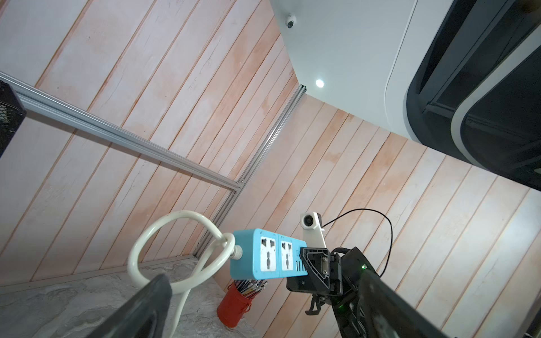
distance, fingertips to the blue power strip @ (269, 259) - 120 mm
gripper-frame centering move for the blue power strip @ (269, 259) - 4 mm to the right, 86 mm down
